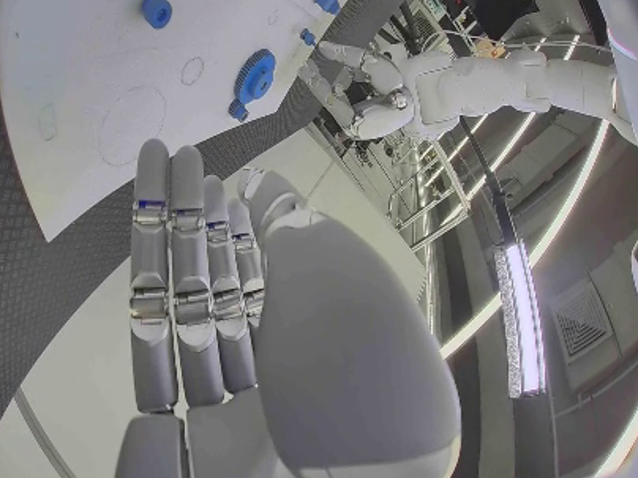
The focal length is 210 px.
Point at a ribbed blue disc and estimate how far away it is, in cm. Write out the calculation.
Location: (253, 76)
Edge pixels: (242, 100), (269, 54)
Size in the image = sqrt((269 - 242)**2 + (100 - 54)**2) = 53 px
Real size ~ 5.5 cm
Depth = focal length * real size / size in the image = 210 * 5.5 / 53 = 21.8 cm
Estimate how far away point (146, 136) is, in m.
0.151
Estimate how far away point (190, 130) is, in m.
0.204
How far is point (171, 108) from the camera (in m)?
0.155
